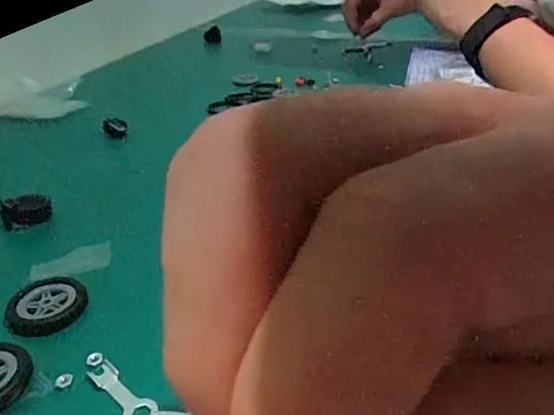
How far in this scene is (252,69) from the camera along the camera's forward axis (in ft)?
2.73

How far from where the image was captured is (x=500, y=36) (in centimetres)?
45.4

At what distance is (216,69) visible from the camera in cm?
84.0

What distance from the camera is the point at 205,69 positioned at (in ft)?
2.69

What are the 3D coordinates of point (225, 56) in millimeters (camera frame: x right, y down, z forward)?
(-89, -264, 833)

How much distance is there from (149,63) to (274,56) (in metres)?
0.20

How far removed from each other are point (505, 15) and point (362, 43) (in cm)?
30.4

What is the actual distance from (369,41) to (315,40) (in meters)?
0.10

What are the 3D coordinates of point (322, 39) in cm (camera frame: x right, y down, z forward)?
(7.7, -28.2, 80.3)

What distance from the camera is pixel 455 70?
0.61m

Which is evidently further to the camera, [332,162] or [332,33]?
[332,33]

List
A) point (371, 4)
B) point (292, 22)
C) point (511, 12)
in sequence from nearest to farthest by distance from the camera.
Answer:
point (511, 12) < point (371, 4) < point (292, 22)

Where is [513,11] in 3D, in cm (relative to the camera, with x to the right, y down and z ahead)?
(22.4, -18.6, 45.2)

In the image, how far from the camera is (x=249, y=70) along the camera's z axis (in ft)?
2.77

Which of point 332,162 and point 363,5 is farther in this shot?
point 363,5

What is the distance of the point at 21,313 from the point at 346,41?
687 mm

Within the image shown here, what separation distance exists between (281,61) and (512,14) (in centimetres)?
42.7

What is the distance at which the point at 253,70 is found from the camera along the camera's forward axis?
2.755ft

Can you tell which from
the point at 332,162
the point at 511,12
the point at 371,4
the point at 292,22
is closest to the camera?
the point at 332,162

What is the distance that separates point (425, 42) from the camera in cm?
73.3

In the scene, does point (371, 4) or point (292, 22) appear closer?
point (371, 4)

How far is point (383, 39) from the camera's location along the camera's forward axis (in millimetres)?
761
